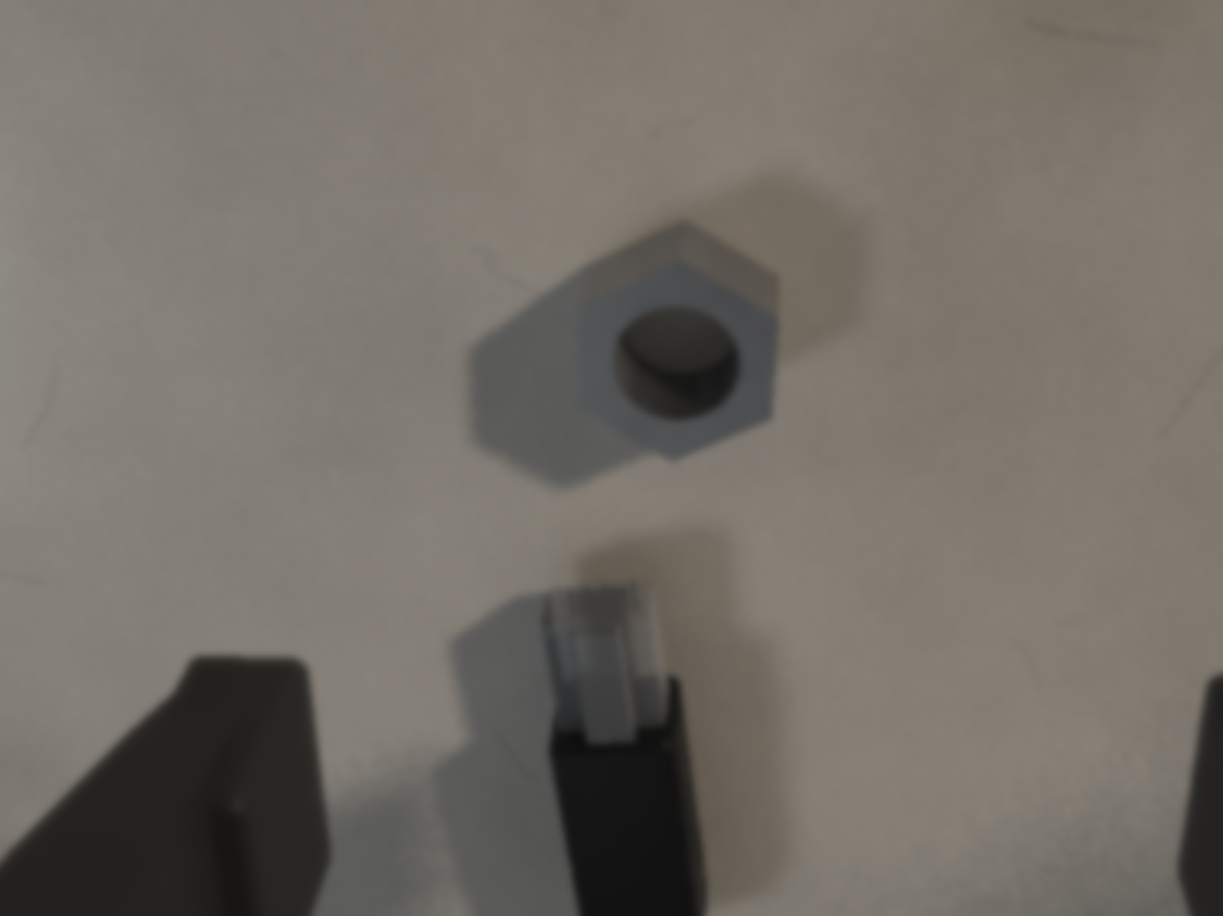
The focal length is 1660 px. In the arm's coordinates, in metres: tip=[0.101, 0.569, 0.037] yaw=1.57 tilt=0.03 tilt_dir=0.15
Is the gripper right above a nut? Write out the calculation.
Nut: at (663, 392)
Going straight down, the gripper lands at: (759, 378)
Gap right in the picture ≈ -0.010 m
Gap up in the picture ≈ 0.001 m
Picture right, in the arm's axes = (cos(yaw), sin(yaw)) = (cos(1.57), sin(1.57)) = (0.001, 1.000)
Picture up, in the arm's axes = (-sin(yaw), cos(yaw)) = (-1.000, 0.001)
Move = gap right * picture right + gap up * picture up = -0.010 * (0.001, 1.000) + 0.001 * (-1.000, 0.001) = (-0.001, -0.010) m
New position = tip + move = (0.101, 0.569) + (-0.001, -0.010) = (0.100, 0.559) m
Length of the move = sqrt((-0.001)^2 + (-0.010)^2) = 0.010 m
Lined up (within 0.02 m)? 0.010 < 0.02, so yes
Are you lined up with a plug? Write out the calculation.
Plug: at (624, 787)
Going straight down, the gripper lands at: (759, 378)
Gap right in the picture ≈ -0.014 m
Gap up in the picture ≈ -0.044 m
Picture right, in the arm's axes = (cos(yaw), sin(yaw)) = (cos(1.57), sin(1.57)) = (0.001, 1.000)
Picture up, in the arm's axes = (-sin(yaw), cos(yaw)) = (-1.000, 0.001)
Move = gap right * picture right + gap up * picture up = -0.014 * (0.001, 1.000) + (-0.044) * (-1.000, 0.001) = (0.044, -0.014) m
New position = tip + move = (0.101, 0.569) + (0.044, -0.014) = (0.145, 0.555) m
Length of the move = sqrt(0.044^2 + (-0.014)^2) = 0.046 m
Lined up (within 0.02 m)? 0.046 >= 0.02, so no
